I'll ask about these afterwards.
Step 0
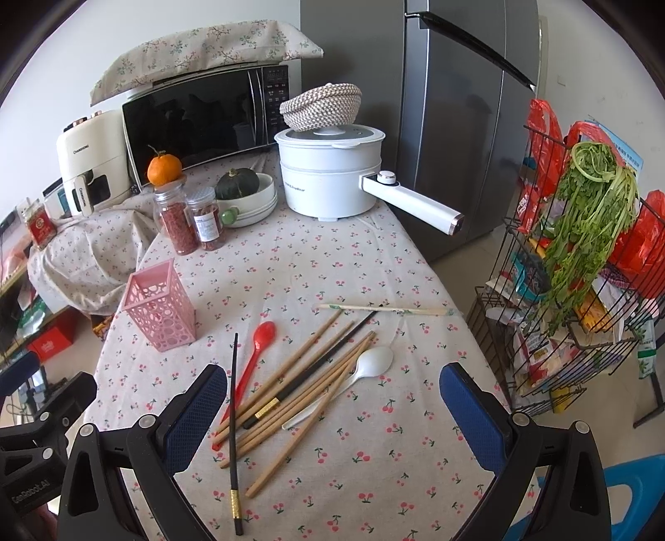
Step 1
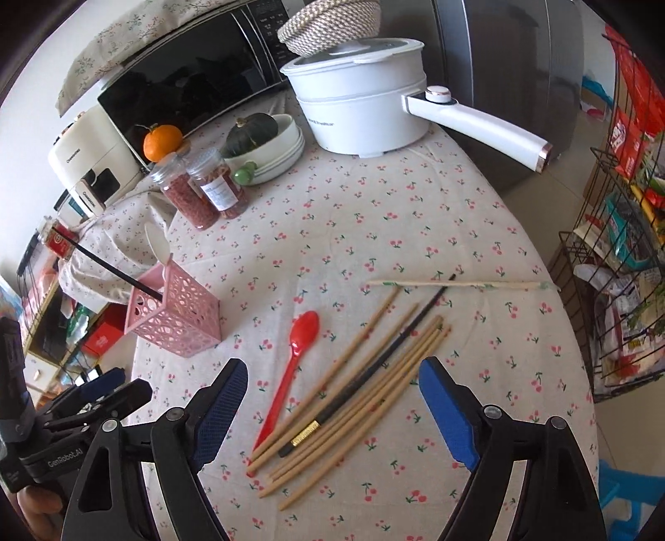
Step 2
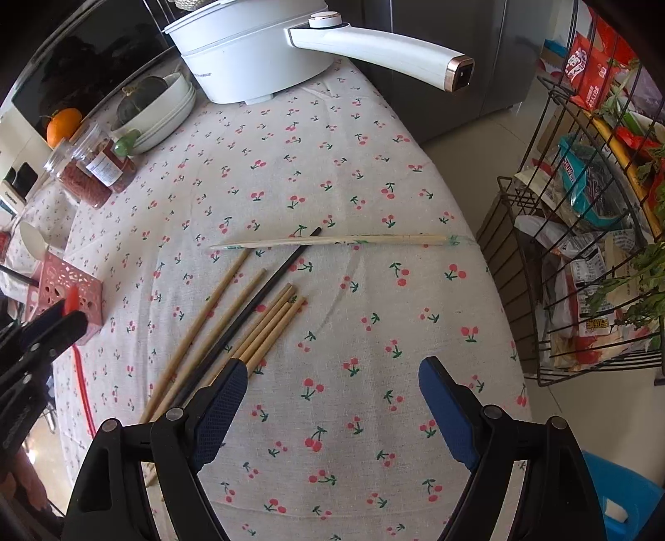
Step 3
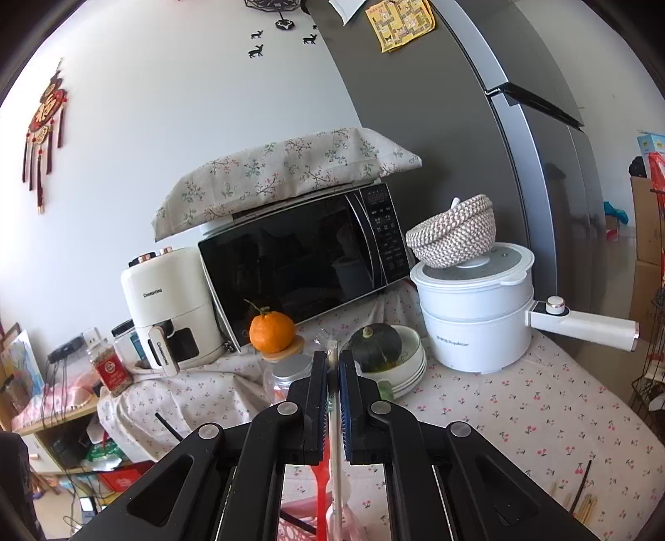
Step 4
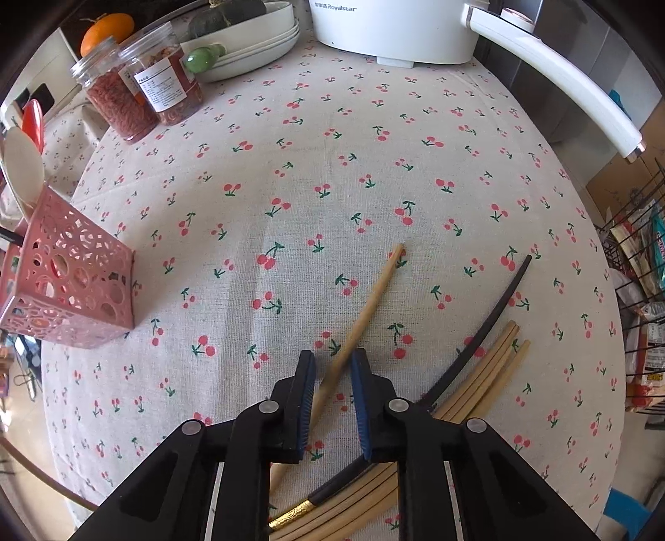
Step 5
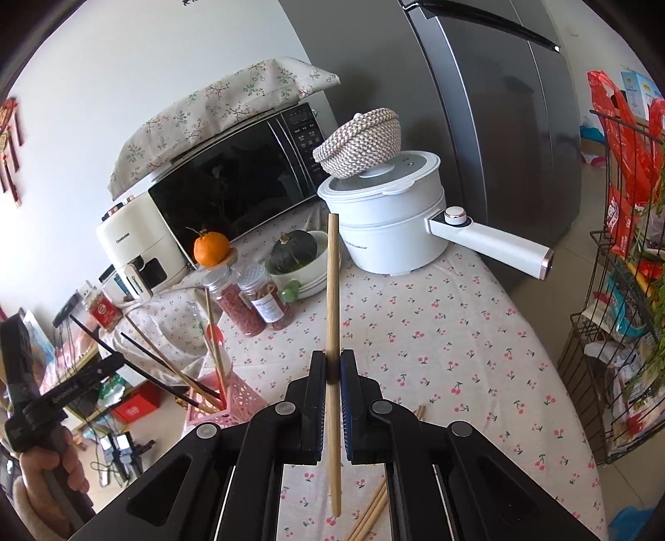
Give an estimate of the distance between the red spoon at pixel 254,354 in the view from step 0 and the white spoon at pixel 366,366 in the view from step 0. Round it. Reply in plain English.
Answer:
A string stretched from the red spoon at pixel 254,354 in the view from step 0 to the white spoon at pixel 366,366 in the view from step 0 would measure 14 cm.
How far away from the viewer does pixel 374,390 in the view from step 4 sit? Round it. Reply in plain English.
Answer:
Relative to the camera, pixel 374,390 in the view from step 4 sits at a depth of 9 cm.
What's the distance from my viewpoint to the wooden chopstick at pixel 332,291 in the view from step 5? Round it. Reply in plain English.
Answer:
The range from the camera to the wooden chopstick at pixel 332,291 in the view from step 5 is 14 cm.
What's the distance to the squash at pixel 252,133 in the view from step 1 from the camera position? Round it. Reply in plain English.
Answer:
The distance between the camera and the squash at pixel 252,133 in the view from step 1 comes out to 36 cm.
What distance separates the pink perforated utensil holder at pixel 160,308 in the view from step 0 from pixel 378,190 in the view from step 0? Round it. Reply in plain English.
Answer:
The straight-line distance between the pink perforated utensil holder at pixel 160,308 in the view from step 0 and pixel 378,190 in the view from step 0 is 41 cm.
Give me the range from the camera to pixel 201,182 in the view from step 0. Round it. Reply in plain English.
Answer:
The depth of pixel 201,182 in the view from step 0 is 60 cm.
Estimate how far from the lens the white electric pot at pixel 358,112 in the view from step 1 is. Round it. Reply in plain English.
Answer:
In camera coordinates, the white electric pot at pixel 358,112 in the view from step 1 has a depth of 30 cm.
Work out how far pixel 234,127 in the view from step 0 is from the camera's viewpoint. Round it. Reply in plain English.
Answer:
Relative to the camera, pixel 234,127 in the view from step 0 sits at a depth of 54 cm.
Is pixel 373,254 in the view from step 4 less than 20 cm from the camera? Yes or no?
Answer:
yes
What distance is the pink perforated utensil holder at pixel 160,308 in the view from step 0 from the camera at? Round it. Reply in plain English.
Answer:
From the lens, the pink perforated utensil holder at pixel 160,308 in the view from step 0 is about 27 cm away.
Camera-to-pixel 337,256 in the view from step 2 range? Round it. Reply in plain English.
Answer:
The camera is separated from pixel 337,256 in the view from step 2 by 19 cm.
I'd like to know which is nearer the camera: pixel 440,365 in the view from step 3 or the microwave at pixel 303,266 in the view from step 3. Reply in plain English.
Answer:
Checking pixel 440,365 in the view from step 3 against the microwave at pixel 303,266 in the view from step 3, the one with less depth is pixel 440,365 in the view from step 3.
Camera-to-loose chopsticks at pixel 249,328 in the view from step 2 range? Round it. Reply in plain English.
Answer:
The distance between the camera and the loose chopsticks at pixel 249,328 in the view from step 2 comes out to 18 cm.
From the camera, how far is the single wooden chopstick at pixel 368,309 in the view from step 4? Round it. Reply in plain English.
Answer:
Seen from the camera, the single wooden chopstick at pixel 368,309 in the view from step 4 lies at a depth of 13 cm.
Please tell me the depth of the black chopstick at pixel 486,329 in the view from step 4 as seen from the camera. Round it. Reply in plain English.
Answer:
The black chopstick at pixel 486,329 in the view from step 4 has a depth from the camera of 12 cm.
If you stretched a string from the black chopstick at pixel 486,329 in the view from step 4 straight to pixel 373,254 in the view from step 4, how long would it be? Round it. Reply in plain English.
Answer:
Measured point to point, the black chopstick at pixel 486,329 in the view from step 4 and pixel 373,254 in the view from step 4 are 8 cm apart.
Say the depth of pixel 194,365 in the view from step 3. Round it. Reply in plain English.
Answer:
The distance from the camera to pixel 194,365 in the view from step 3 is 54 cm.
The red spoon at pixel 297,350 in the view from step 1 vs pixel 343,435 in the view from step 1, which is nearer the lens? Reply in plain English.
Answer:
Of the red spoon at pixel 297,350 in the view from step 1 and pixel 343,435 in the view from step 1, the camera is closer to pixel 343,435 in the view from step 1.
